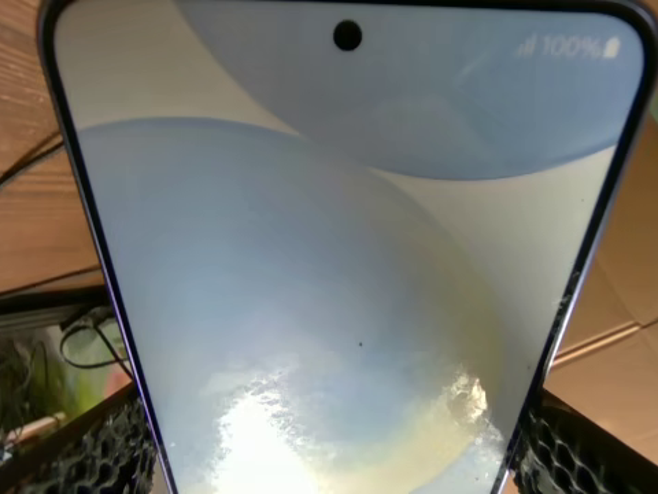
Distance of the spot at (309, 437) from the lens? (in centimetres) 8.8
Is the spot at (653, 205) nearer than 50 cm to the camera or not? no
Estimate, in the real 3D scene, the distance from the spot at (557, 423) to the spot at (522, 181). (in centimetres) 4.4
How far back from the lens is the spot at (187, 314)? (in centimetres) 7.6
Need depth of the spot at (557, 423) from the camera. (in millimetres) 75
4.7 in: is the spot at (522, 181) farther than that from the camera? no
